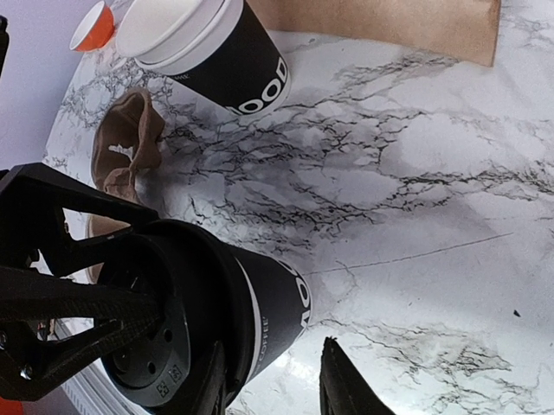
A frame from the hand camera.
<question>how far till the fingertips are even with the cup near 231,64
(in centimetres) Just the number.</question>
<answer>13.5</answer>
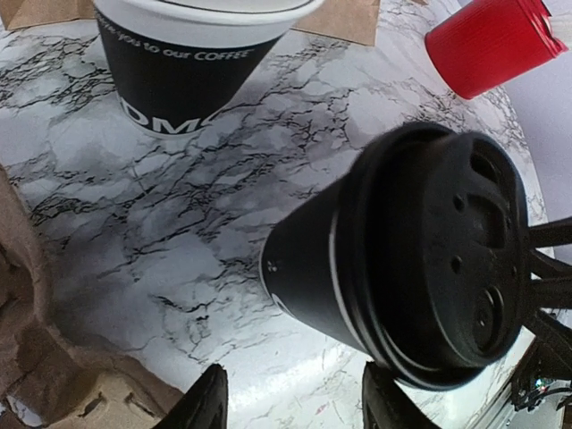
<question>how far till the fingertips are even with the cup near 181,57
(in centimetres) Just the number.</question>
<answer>3.3</answer>
